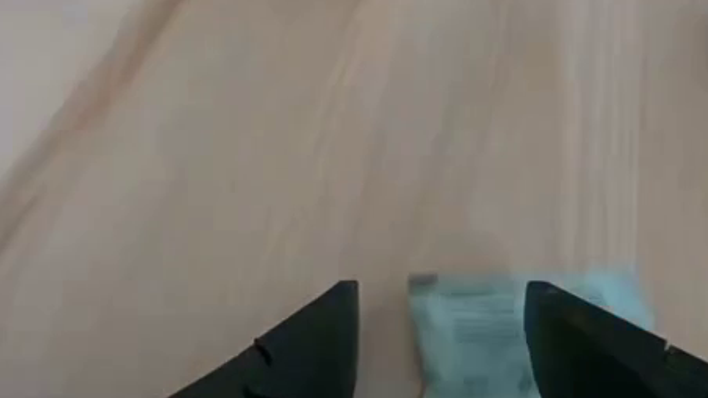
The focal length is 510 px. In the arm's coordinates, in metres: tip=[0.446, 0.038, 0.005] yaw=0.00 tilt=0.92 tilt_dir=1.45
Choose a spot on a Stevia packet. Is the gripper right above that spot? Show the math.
Stevia packet: pixel (491, 351)
Spot straight below the gripper: (430, 318)
Gap right in the picture ≈ 0.014 m
Gap up in the picture ≈ -0.007 m
Picture right, in the arm's axes = (cos(yaw), sin(yaw)) = (cos(0.00), sin(0.00)) = (1.000, 0.000)
Picture up, in the arm's axes = (-sin(yaw), cos(yaw)) = (0.000, 1.000)
Move = gap right * picture right + gap up * picture up = 0.014 * (1.000, 0.000) + (-0.007) * (0.000, 1.000) = (0.014, -0.007) m
Target = tip + move = (0.446, 0.038) + (0.014, -0.007) = (0.460, 0.031) m
Distance to move = sqrt(0.014^2 + (-0.007)^2) = 0.016 m
Lined up (within 0.02 m)? 0.016 < 0.02, so yes
